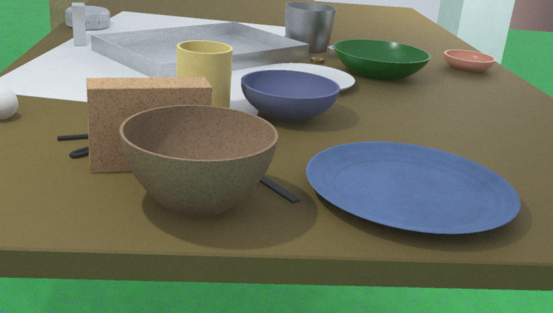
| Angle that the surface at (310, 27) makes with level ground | 85 degrees |
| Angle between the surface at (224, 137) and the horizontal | 67 degrees |
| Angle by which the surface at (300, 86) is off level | 57 degrees |
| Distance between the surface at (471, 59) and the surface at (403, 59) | 170 millimeters |
